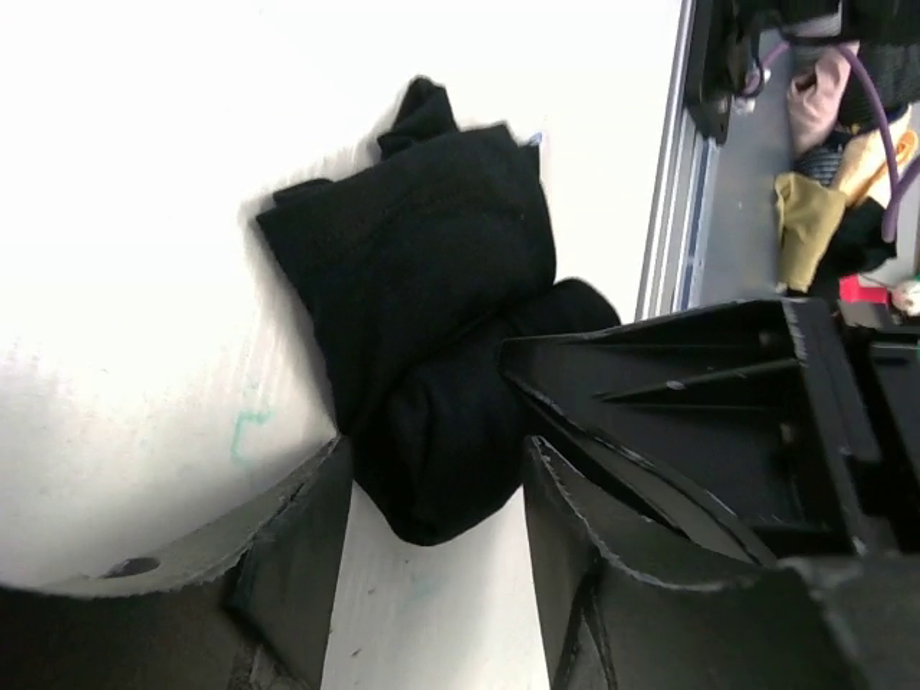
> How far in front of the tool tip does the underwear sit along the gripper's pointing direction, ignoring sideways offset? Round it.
about 2 cm
